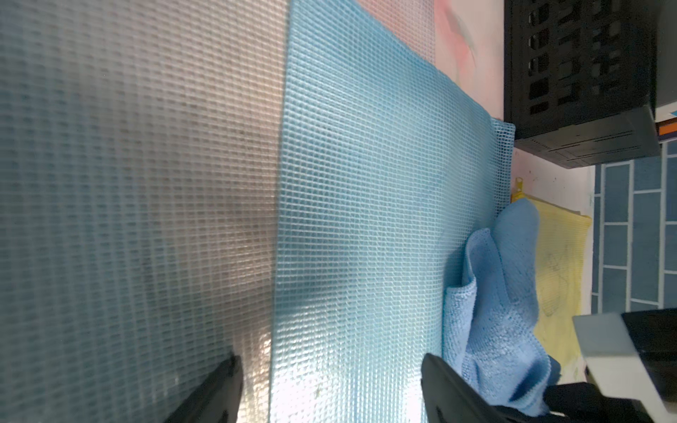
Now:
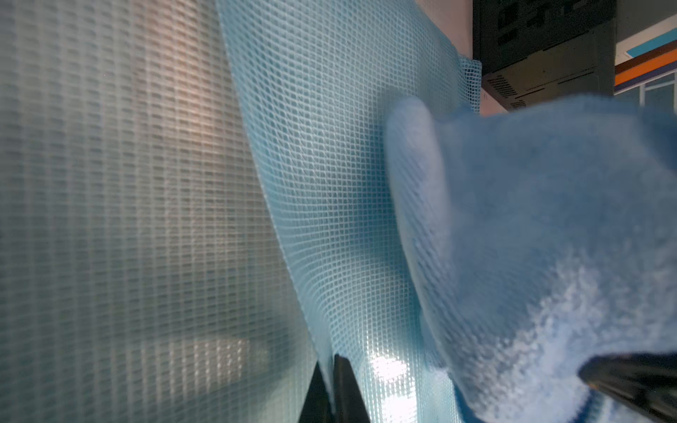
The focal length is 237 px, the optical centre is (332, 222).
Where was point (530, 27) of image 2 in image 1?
[562, 102]
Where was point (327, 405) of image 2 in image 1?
on the gripper
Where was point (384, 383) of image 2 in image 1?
out of view
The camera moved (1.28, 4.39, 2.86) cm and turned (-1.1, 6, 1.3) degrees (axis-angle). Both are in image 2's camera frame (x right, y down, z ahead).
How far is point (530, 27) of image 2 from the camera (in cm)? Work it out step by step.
Match in image 1: (562, 102)
Lens distortion: small, but non-square pixels can throw off triangulation
Depth by eye ~ 19.4 cm
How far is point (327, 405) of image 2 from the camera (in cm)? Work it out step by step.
Match in image 1: it moves with the camera, so can't triangulate
Depth by eye ~ 6.7 cm
